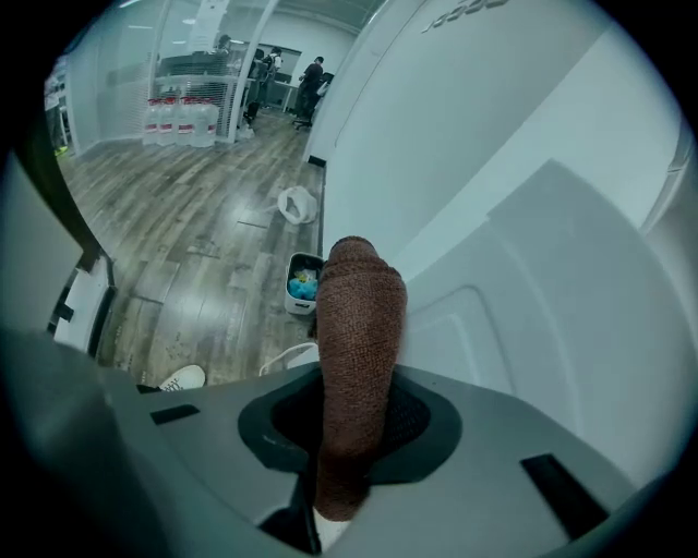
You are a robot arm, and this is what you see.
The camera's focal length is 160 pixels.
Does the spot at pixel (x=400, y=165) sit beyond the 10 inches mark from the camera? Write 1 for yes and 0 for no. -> 1
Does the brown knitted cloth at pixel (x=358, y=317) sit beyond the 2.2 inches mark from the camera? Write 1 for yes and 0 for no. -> 1
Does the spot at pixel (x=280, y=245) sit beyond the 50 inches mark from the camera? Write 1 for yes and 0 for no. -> 0
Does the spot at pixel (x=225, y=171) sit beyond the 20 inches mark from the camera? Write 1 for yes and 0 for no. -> 1
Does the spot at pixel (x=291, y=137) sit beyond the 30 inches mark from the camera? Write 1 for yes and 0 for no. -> 1
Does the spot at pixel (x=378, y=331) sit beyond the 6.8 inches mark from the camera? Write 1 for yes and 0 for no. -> 0
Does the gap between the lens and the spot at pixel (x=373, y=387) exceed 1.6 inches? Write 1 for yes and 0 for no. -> 1
